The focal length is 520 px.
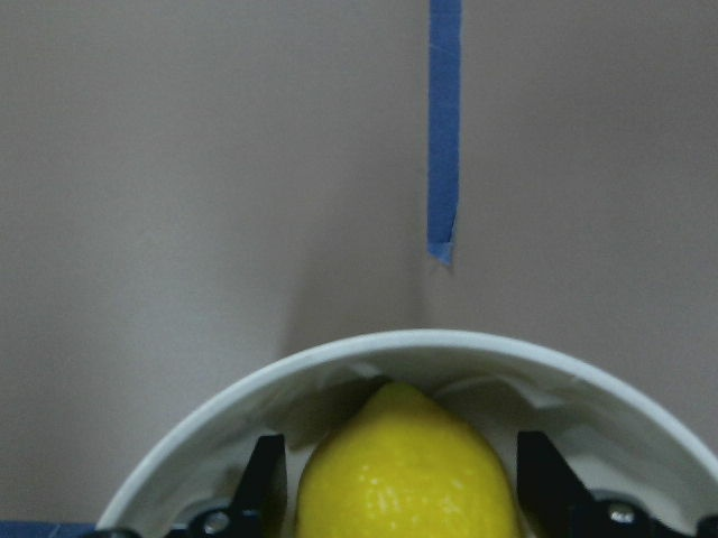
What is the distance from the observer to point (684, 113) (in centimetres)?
16.0

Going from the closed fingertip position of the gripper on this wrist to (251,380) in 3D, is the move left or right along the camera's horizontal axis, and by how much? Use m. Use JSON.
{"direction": "left", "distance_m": 0.048}

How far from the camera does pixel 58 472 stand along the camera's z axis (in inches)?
7.29

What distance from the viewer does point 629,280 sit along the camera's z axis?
16.6 centimetres

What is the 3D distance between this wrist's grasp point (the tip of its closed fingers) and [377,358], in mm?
31

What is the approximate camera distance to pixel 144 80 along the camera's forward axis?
172mm

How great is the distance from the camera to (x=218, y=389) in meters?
0.18

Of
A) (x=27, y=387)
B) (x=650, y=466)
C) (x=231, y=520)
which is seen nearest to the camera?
(x=231, y=520)

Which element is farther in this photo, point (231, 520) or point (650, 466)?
point (650, 466)

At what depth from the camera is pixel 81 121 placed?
0.17 m

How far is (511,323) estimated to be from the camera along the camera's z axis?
16.9cm

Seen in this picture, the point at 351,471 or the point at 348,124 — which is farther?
the point at 348,124

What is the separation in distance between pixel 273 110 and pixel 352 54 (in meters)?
0.03

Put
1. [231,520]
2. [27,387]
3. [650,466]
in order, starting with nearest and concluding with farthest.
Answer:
[231,520] → [650,466] → [27,387]

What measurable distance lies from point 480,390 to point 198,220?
0.11 metres

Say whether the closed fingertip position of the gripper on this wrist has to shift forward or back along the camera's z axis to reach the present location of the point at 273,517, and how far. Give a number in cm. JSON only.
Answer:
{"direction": "back", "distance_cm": 3.0}

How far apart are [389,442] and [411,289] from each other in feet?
0.18

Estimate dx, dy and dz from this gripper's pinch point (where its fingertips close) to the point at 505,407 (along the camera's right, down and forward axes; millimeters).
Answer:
(33, -15, 2)

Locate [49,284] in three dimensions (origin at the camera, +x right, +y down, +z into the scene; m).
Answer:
(-0.108, 0.005, 0.180)

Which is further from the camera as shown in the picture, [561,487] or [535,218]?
[535,218]

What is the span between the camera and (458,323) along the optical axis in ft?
0.56

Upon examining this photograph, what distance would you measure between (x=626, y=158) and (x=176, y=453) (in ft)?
0.56

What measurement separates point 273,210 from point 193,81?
0.162 ft

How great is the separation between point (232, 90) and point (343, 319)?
3.29 inches

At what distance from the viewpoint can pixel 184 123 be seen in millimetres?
172

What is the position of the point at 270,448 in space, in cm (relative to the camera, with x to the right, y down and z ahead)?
(-2.5, 4.9, 14.2)

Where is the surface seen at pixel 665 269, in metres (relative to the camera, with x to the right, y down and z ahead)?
(0.096, 0.000, 0.165)
